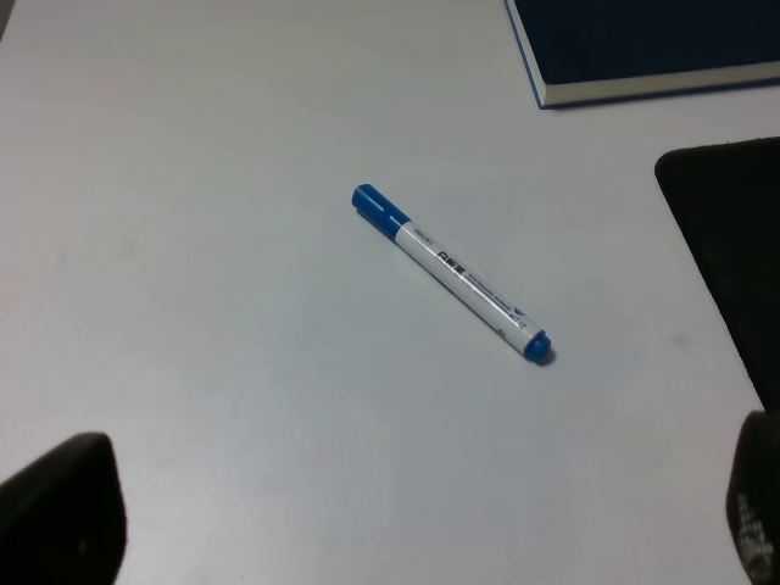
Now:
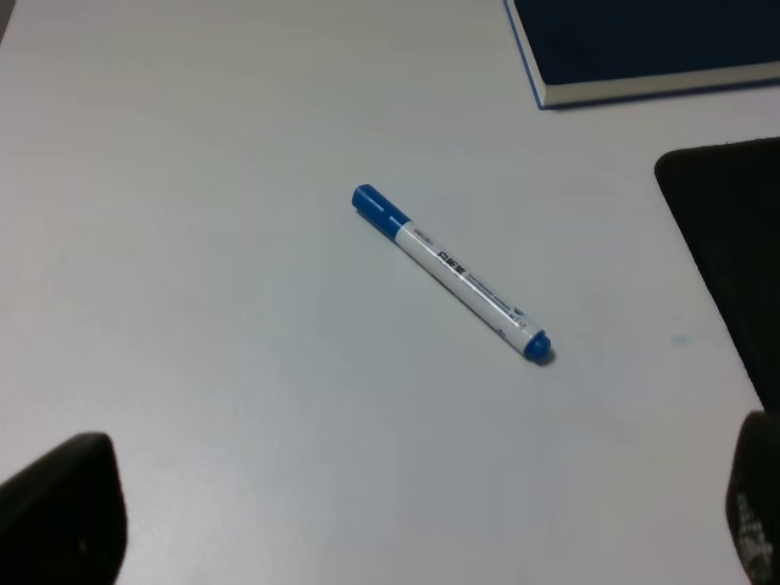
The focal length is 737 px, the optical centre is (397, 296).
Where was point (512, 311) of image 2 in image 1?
[512, 311]
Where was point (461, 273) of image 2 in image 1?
[461, 273]
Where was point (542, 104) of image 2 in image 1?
[542, 103]
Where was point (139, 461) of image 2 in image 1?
[137, 461]
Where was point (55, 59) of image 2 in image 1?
[54, 57]
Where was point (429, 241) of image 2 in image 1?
[429, 241]
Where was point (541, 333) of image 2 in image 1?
[542, 333]
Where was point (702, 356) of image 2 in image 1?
[702, 357]
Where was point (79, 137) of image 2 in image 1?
[78, 135]
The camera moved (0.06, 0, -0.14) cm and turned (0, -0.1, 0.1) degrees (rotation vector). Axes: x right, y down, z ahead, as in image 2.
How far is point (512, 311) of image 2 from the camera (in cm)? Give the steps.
Same point in image 1: (512, 311)
Lens distortion: small
Without the rotation = (512, 311) rotated by (0, 0.1, -0.1) degrees = (513, 311)
Disparity in x = 513 - 512 = 1 px, too small to triangulate
Depth: about 37.2 cm
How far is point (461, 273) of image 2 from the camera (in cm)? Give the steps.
Same point in image 1: (461, 273)
Lens distortion: small
Without the rotation = (461, 273) rotated by (0, 0.1, -0.1) degrees = (462, 273)
Disparity in x = 462 - 461 = 1 px, too small to triangulate
Depth: about 38.3 cm
